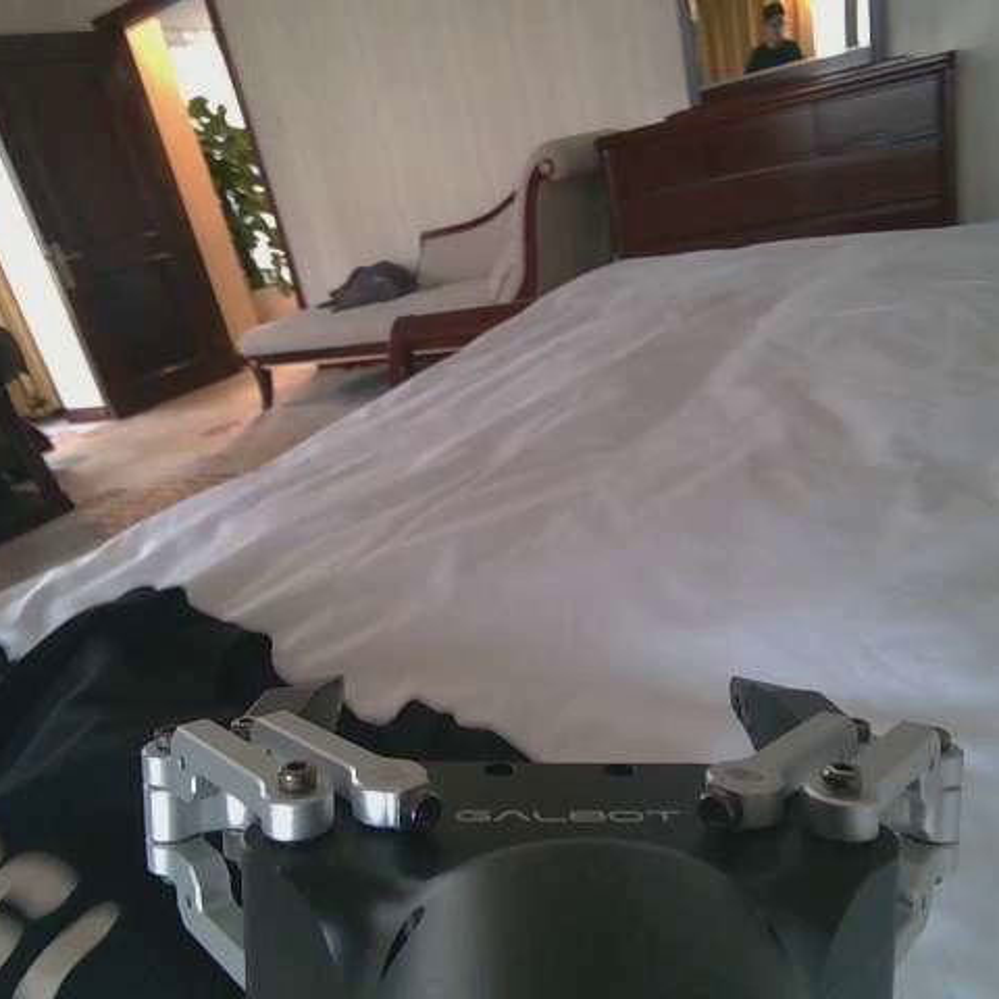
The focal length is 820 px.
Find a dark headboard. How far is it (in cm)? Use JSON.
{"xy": [846, 150], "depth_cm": 254.9}
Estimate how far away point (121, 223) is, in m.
4.523
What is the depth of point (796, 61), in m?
2.877
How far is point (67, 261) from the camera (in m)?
4.331
